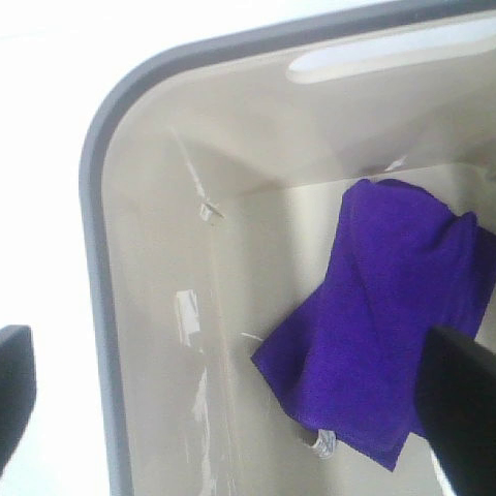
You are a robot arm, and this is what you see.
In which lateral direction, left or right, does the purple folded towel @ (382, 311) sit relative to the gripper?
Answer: right
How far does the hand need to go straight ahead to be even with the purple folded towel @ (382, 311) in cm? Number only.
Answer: 18.4
